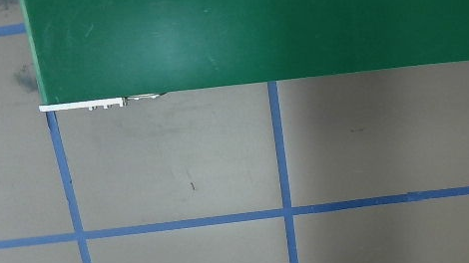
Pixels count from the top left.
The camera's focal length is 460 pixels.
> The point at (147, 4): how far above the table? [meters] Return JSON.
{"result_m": 0.069}
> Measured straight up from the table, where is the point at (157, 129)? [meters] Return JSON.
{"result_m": 0.000}
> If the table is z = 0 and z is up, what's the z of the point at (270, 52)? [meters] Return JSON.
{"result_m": 0.071}
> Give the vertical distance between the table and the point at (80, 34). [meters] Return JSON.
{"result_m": 0.070}
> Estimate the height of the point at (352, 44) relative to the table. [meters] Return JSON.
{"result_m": 0.071}
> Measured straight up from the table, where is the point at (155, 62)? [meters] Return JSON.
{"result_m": 0.071}
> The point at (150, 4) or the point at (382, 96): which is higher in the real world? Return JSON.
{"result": "point at (150, 4)"}
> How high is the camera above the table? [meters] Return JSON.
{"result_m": 0.492}
